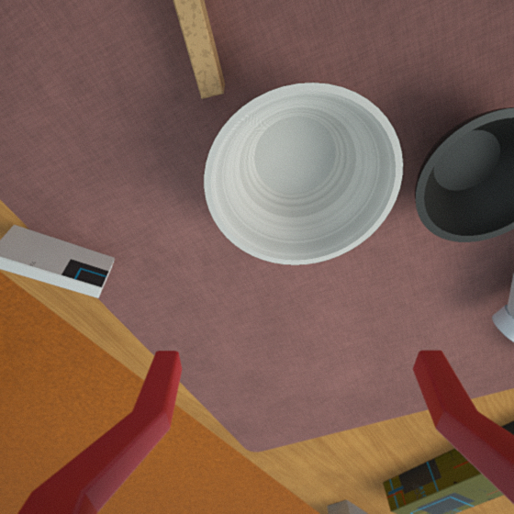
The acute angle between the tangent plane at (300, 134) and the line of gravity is 90°.
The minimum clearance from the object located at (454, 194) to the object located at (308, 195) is 15 mm.
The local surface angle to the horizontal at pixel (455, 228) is 70°.
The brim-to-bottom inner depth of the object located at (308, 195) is 41 mm.
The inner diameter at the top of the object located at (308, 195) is 98 mm.
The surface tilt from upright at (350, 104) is 29°.
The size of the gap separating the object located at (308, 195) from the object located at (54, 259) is 98 mm.
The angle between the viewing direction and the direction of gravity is 37°.
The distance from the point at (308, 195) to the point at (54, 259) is 175 mm.
